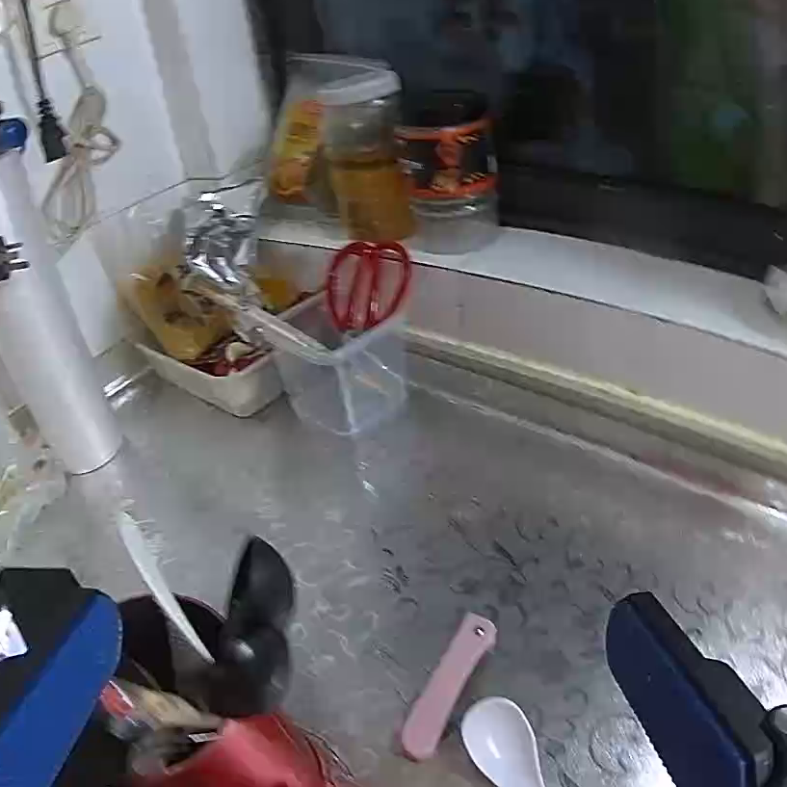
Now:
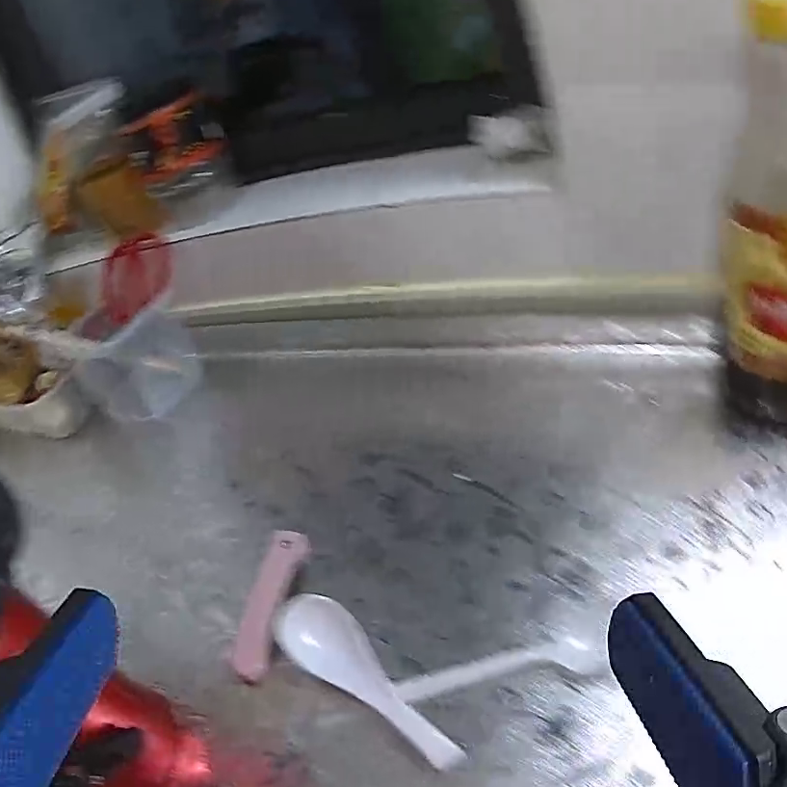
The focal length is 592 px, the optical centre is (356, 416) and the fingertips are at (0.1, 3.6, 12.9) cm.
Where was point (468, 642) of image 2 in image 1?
[621, 776]
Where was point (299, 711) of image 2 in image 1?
out of view
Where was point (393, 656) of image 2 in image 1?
[554, 771]
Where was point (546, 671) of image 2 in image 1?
out of view
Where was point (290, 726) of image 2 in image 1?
out of view
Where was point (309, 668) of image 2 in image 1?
[479, 766]
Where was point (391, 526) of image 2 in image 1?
[579, 641]
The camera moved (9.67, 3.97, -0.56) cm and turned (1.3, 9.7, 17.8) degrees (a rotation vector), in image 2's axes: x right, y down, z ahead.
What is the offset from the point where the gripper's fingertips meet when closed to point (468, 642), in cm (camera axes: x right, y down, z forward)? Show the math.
Match in image 1: (621, 776)
Lens distortion: too large to triangulate
Depth by eye: about 27.6 cm
Right of the camera: about 5.6 cm
Down from the camera: about 11.3 cm
From the fingertips = (right, down, depth) - fingertips = (5.6, 11.3, 27.6) - (0.1, 3.6, 12.9) = (5.5, 7.7, 14.7) cm
Between the fingers? no
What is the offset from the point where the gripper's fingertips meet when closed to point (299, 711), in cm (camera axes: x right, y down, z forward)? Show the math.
Match in image 1: out of view, so can't triangulate
Depth by eye: about 27.3 cm
Right of the camera: about -2.9 cm
Down from the camera: about 15.0 cm
From the fingertips = (right, down, depth) - fingertips = (-2.9, 15.0, 27.3) - (0.1, 3.6, 12.9) = (-3.0, 11.4, 14.4) cm
Between the fingers? no
